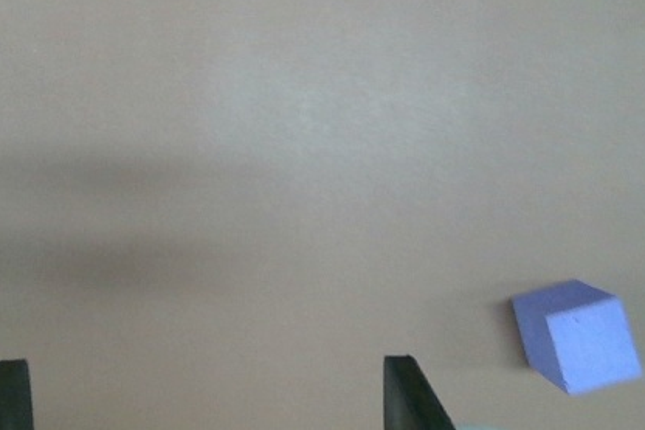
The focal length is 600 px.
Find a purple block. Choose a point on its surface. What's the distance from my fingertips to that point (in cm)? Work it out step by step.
Where the fingertips would meet: pixel (209, 365), depth ≈ 16.4 cm
Purple block: pixel (574, 326), depth ≈ 43.8 cm
Forward = object depth - fingertip depth = 43.8 - 16.4 = 27.4 cm
Right of the fingertips ≈ 25.0 cm
Down from the fingertips ≈ 7.3 cm
Total distance = √(forward² + right² + down²) = √(27.4² + 25.0² + 7.3²) = 37.8 cm
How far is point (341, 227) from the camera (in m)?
0.49
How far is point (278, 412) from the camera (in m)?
0.50
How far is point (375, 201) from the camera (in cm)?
49.2
